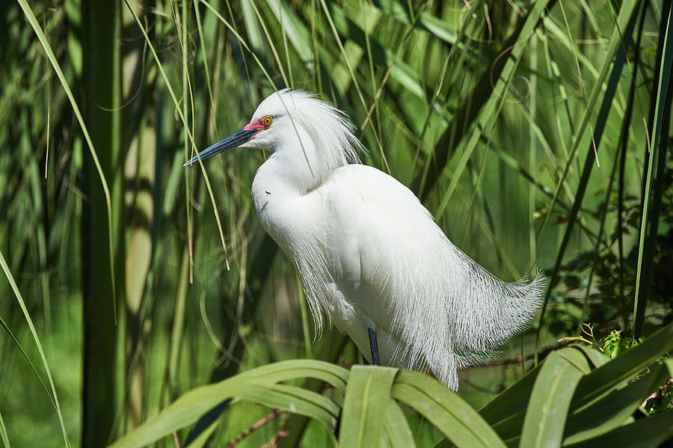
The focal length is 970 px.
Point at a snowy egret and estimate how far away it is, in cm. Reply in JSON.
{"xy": [373, 245], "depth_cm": 104.6}
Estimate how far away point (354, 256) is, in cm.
106.2
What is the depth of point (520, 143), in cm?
119.0
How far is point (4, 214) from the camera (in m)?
1.054
